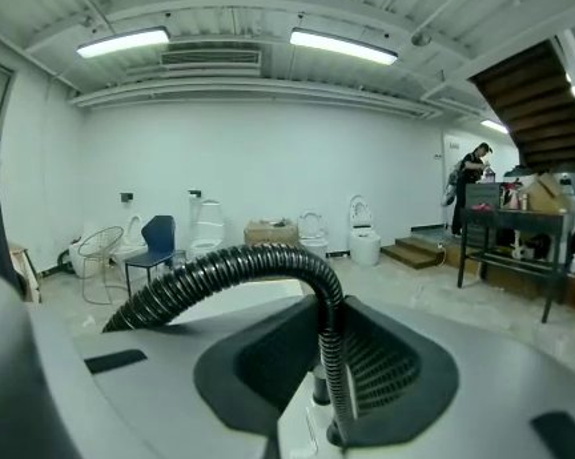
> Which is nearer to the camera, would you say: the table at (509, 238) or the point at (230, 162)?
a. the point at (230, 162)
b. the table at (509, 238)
b.
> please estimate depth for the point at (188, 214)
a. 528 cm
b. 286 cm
b.
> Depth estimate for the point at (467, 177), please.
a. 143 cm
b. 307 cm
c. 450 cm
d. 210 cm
d.
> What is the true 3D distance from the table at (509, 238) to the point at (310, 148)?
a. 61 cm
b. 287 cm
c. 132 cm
b.
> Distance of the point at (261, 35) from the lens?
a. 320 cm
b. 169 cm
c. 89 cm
b.
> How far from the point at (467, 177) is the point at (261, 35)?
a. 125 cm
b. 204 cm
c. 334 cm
c.
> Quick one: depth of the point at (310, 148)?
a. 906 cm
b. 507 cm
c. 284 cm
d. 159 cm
c.
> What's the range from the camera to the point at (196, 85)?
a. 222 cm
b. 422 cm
a.
